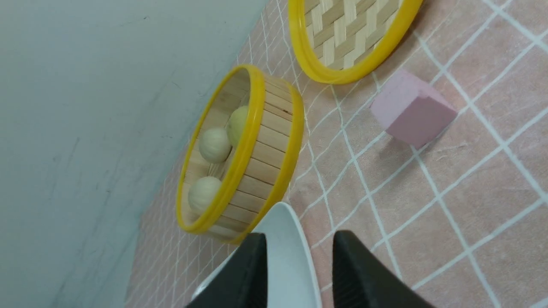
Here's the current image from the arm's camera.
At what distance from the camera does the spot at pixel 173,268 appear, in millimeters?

683mm.

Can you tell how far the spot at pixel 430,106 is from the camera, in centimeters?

24.3cm.

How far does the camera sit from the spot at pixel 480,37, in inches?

10.0in.

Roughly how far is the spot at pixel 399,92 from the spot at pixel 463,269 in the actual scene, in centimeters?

11.3cm.

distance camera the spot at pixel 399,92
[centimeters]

25.3cm.

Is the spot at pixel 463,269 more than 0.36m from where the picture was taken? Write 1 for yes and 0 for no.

0

